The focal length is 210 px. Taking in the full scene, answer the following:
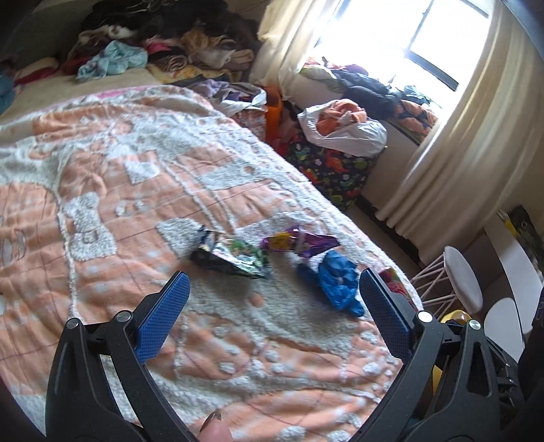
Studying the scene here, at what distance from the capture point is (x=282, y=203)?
0.912 feet

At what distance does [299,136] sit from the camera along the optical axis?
1.091 m

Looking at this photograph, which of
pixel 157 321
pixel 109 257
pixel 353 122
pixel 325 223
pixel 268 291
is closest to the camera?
pixel 157 321

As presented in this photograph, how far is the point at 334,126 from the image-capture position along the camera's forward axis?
0.943 meters

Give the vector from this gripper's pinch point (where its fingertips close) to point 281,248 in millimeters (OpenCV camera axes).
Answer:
(11, -2, 86)

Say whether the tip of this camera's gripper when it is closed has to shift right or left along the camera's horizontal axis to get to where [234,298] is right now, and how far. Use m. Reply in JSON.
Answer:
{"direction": "left", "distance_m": 0.031}

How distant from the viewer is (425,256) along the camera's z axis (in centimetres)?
109.7

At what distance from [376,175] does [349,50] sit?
4.172ft

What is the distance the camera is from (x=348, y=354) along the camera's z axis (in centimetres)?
16.7

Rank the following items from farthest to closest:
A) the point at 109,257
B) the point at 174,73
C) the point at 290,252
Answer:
the point at 174,73
the point at 290,252
the point at 109,257

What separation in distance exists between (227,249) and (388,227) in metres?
1.395

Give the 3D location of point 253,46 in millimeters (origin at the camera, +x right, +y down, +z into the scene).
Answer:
(-142, -1332, 1230)

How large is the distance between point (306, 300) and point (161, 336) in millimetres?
154

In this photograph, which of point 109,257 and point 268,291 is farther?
point 268,291

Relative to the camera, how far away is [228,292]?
0.167 meters

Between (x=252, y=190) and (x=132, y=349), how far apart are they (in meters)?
0.241

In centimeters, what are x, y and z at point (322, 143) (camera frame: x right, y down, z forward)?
(24.2, -35.0, 94.3)

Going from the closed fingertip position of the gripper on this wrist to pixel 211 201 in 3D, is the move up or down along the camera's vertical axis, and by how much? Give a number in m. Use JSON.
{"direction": "up", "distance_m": 0.053}

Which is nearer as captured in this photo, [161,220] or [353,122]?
[161,220]

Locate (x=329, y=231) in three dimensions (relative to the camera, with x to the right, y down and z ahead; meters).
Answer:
(0.080, 0.020, 0.283)

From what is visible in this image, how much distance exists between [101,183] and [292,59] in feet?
4.976

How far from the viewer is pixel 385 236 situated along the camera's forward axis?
1307mm

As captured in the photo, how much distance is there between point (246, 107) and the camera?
1.075 metres

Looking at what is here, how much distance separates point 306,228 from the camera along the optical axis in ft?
0.872

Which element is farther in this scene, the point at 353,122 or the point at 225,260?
the point at 353,122

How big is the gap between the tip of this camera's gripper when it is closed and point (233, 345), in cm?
7.1

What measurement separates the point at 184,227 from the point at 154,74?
131.0cm
